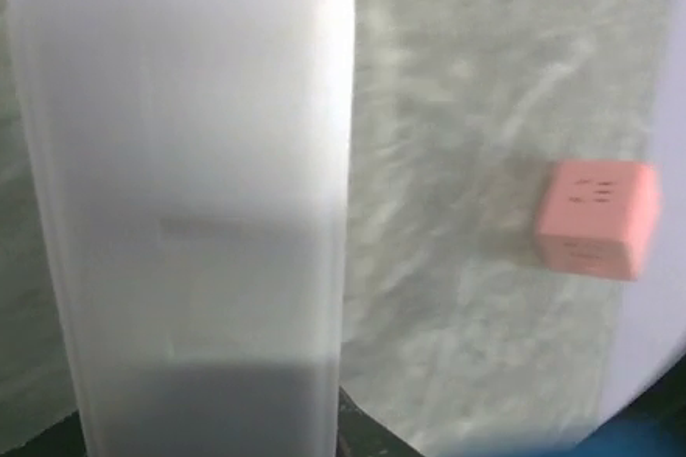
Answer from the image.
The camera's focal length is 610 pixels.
Ignore everything else; how wide is the pink cube at x=598, y=215? Tell me briefly.
Just about 7.4 centimetres.

What is the depth value of the pink cube at x=598, y=215? Tell me briefly.
Roughly 38.9 centimetres.

